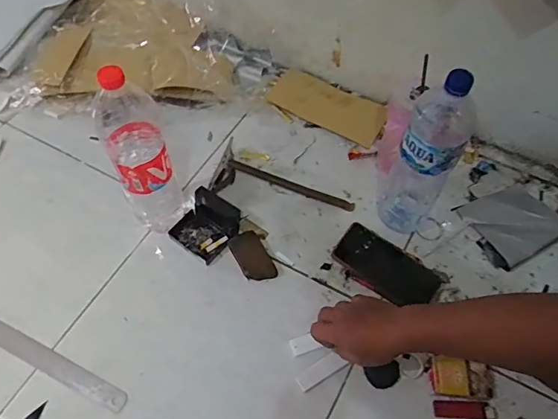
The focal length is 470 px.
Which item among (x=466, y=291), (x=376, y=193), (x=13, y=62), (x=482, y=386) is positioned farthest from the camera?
(x=13, y=62)

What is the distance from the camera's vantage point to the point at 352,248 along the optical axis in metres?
0.79

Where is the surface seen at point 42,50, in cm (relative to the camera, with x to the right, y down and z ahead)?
(-48.3, -32.3, 96.9)

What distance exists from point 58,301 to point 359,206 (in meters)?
0.53

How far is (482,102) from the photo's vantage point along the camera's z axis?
981 millimetres

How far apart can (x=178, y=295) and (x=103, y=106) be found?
1.436 feet

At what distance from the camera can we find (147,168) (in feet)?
2.18

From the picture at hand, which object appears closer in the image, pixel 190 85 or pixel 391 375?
pixel 391 375

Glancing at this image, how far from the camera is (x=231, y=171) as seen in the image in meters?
0.85

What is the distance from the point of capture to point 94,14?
1.03 metres

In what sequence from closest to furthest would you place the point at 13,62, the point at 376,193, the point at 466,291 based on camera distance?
the point at 466,291 < the point at 376,193 < the point at 13,62

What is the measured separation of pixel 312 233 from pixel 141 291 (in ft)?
0.98

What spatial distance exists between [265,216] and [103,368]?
352mm

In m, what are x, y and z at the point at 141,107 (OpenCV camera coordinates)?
(-0.269, -0.200, 0.927)

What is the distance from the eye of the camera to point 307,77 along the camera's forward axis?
103.0 centimetres

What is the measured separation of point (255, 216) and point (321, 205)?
12.0cm

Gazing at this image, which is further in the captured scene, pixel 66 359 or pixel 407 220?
pixel 407 220

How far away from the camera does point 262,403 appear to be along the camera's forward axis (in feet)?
2.20

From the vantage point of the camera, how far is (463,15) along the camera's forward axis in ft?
3.04

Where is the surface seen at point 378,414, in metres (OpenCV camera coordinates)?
(0.140, 0.289, 0.663)

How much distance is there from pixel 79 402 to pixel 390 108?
2.189ft

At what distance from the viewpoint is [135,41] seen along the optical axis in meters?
1.02

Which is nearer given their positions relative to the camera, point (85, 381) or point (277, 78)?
point (85, 381)
